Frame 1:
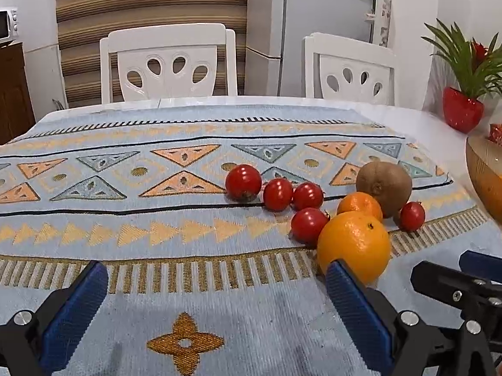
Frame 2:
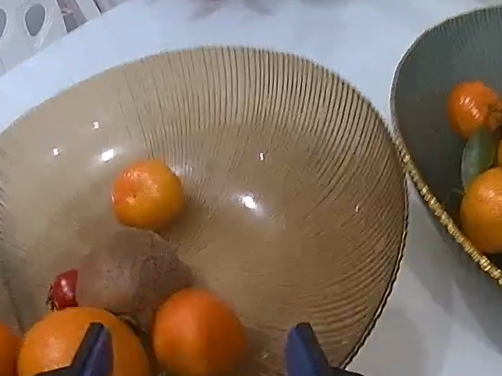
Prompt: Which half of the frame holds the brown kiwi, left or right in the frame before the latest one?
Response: right

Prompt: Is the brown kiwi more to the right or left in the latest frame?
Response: left

